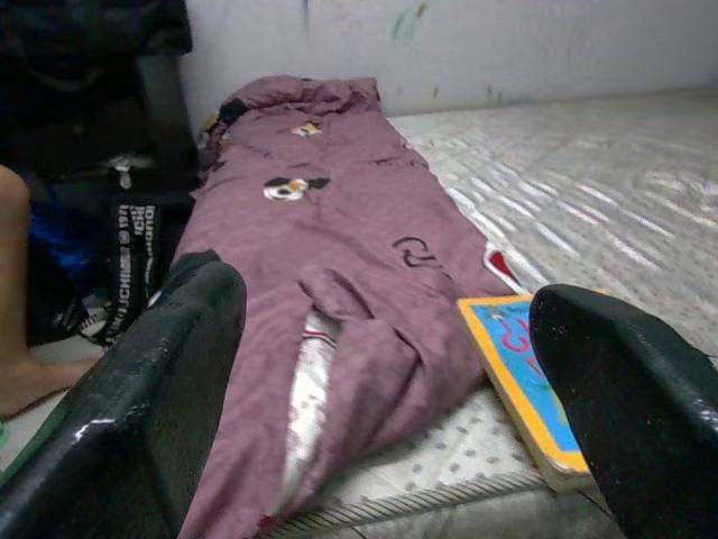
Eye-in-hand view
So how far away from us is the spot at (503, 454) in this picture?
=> 32.9 centimeters
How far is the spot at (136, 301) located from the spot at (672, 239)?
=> 109.8 centimeters
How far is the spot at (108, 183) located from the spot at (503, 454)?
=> 113.1 centimeters
